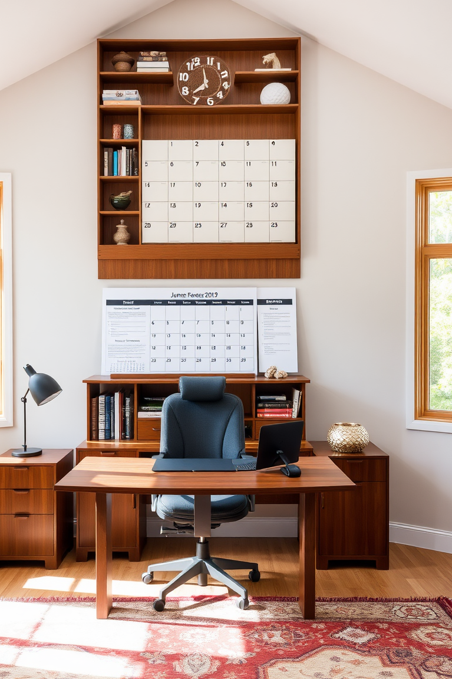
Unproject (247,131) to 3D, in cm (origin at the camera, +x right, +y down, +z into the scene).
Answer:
(15, -144, 443)

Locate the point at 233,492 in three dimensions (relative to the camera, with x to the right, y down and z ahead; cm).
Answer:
(3, 67, 276)

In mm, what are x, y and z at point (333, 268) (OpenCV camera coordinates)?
(740, -492, 4417)

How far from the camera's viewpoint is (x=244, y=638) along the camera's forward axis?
9.58 ft

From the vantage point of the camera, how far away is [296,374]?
4.33 meters

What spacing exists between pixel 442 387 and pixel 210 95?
8.28 ft

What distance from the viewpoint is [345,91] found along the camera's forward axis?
14.4ft

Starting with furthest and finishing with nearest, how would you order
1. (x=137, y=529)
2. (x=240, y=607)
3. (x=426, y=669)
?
(x=137, y=529)
(x=240, y=607)
(x=426, y=669)

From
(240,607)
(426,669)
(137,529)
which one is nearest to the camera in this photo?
(426,669)

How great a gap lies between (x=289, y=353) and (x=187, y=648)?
2.11m

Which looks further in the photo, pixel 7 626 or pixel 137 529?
pixel 137 529

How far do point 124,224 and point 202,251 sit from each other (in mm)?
573

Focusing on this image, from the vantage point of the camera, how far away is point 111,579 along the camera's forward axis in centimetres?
319

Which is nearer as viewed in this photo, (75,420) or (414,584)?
(414,584)

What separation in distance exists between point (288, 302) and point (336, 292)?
34 centimetres

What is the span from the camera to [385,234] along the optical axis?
4374 mm

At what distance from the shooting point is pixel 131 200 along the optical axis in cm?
441

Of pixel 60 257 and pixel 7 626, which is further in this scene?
pixel 60 257

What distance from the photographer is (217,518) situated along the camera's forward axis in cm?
321

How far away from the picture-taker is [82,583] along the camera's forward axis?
3588mm

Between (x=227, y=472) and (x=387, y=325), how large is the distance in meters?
1.85

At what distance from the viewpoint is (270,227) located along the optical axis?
4.37 meters

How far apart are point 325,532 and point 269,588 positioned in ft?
1.77
